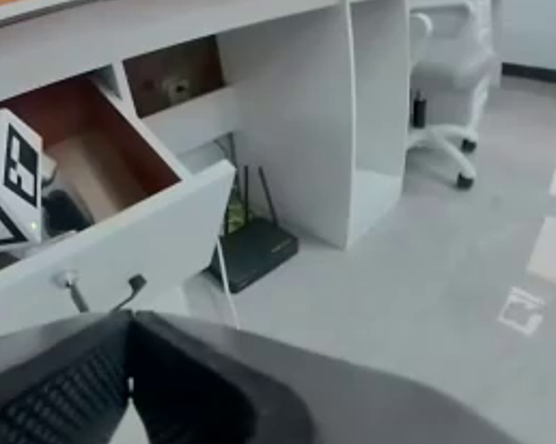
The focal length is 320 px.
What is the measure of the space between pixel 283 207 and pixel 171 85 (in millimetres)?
534

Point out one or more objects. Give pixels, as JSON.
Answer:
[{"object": "drawer", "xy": [59, 162]}]

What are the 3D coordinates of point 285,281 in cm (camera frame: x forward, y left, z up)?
(93.2, -2.3, -16.0)

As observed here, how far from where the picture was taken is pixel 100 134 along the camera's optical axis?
0.435 metres

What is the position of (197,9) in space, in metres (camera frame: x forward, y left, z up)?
(0.380, 0.092, 0.291)

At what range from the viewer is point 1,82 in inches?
8.94

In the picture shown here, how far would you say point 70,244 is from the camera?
0.174 metres

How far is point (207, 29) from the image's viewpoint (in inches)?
16.02

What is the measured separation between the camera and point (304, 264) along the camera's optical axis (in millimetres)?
977

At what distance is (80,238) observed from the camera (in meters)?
0.179

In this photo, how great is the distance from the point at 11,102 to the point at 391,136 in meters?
1.056

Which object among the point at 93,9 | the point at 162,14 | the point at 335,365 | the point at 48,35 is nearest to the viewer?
the point at 335,365

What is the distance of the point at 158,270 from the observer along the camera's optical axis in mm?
273

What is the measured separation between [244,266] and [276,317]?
0.524ft

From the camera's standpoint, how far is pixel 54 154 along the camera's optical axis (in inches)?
15.37

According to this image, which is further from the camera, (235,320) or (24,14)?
(235,320)

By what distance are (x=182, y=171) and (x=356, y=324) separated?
2.234ft

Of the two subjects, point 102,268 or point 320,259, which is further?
point 320,259
